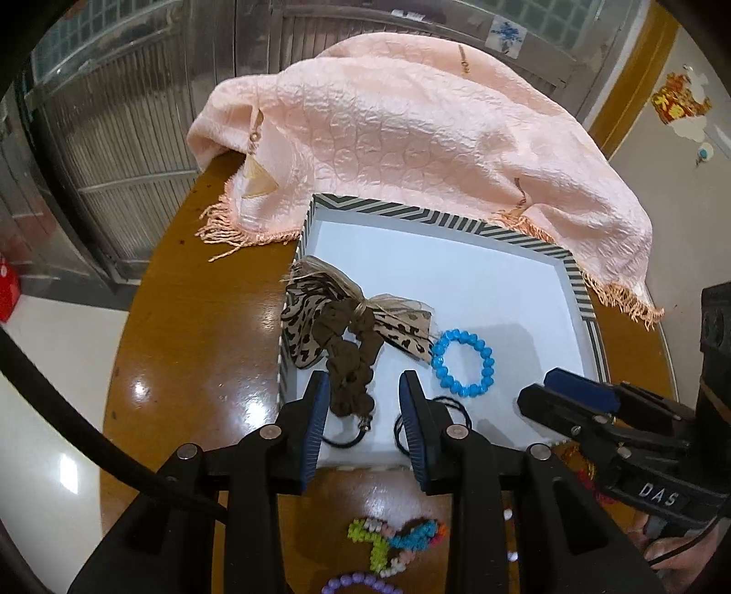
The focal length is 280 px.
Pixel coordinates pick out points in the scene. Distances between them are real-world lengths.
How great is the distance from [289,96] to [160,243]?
8.31 inches

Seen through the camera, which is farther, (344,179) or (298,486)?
(344,179)

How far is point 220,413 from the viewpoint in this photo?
0.183 m

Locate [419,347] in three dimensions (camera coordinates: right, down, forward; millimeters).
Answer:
(42, 32, 217)

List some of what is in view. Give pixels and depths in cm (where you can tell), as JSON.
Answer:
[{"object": "striped-rim white tray", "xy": [462, 278], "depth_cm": 27.5}, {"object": "peach fringed shawl", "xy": [411, 133], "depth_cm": 25.4}, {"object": "purple bead bracelet", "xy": [348, 580]}, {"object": "leopard bow", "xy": [352, 338]}, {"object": "blue bead bracelet", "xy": [462, 362]}]

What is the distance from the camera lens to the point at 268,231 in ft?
0.852

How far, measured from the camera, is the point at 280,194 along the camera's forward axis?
0.837 ft

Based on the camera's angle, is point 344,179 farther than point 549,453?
Yes

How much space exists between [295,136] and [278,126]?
24 millimetres

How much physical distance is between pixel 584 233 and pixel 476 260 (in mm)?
211

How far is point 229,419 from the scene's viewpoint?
0.600 ft

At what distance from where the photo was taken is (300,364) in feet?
0.666

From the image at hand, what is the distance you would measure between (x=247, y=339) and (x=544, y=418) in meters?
0.216

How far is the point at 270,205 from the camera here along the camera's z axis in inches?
9.95

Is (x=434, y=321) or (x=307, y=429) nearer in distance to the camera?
(x=307, y=429)

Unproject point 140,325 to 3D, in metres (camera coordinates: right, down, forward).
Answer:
(-0.210, 0.018, 0.199)

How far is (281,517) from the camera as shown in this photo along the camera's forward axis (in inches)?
6.10

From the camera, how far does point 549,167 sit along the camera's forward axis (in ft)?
0.924
